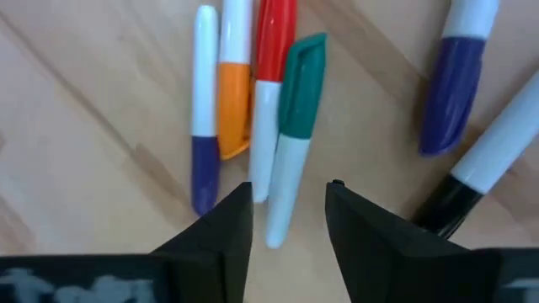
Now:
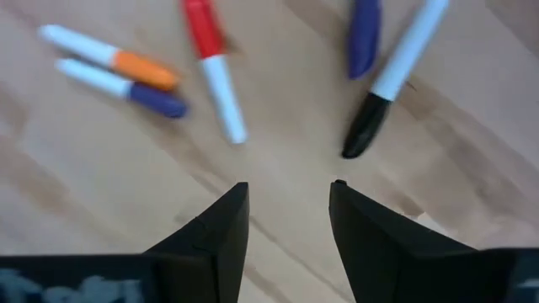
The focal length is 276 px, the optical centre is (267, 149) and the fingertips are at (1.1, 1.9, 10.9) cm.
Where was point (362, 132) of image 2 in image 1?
[440, 228]
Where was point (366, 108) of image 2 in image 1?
[443, 195]
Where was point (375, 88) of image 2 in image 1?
[458, 170]
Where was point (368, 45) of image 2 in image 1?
[457, 114]
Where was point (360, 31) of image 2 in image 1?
[449, 92]
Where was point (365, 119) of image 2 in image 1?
[440, 211]
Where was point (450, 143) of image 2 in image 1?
out of view
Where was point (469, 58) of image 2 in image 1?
out of view
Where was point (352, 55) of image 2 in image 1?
[428, 121]
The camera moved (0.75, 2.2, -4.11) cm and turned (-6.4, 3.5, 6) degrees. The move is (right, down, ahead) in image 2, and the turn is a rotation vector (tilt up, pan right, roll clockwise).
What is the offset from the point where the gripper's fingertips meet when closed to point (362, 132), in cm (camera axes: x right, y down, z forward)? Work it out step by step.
Same point in image 1: (440, 228)
Lens distortion: small
Corrected for the turn = (440, 228) rotated by (6.4, -3.5, -6) degrees = (419, 177)
Disparity in x = 419 - 362 = 57 px
Pixels from centre = 419 - 267 = 152 px
Depth = (focal length * move right - pixels from centre * move ahead) / disparity = (276 * 0.75 - 152 * (-4.11)) / 57 = (207 - (-624.72)) / 57 = 831.72 / 57 = 14.6 cm
Right of the camera = (x - centre x) * depth / focal length = (362 - 267) * 14.6 / 276 = 5.0 cm
Down from the camera = (y - centre y) * depth / focal length = (132 - 149) * 14.6 / 276 = -0.9 cm
Offset = (right, down, depth) - fingertips = (5.0, -0.9, 14.6) - (1.1, 1.9, 10.9) = (3.9, -2.8, 3.7) cm
Between the fingers? no
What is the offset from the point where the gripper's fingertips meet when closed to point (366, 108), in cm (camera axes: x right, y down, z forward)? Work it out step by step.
Same point in image 1: (443, 195)
Lens distortion: small
Corrected for the turn = (443, 195) rotated by (6.4, -3.5, -6) degrees = (421, 146)
Disparity in x = 421 - 366 = 55 px
Pixels from centre = 421 - 267 = 154 px
Depth = (focal length * move right - pixels from centre * move ahead) / disparity = (276 * 0.75 - 154 * (-4.11)) / 55 = (207 - (-632.94)) / 55 = 839.94 / 55 = 15.3 cm
Right of the camera = (x - centre x) * depth / focal length = (366 - 267) * 15.3 / 276 = 5.5 cm
Down from the camera = (y - centre y) * depth / focal length = (108 - 149) * 15.3 / 276 = -2.3 cm
Offset = (right, down, depth) - fingertips = (5.5, -2.3, 15.3) - (1.1, 1.9, 10.9) = (4.4, -4.2, 4.4) cm
Between the fingers? no
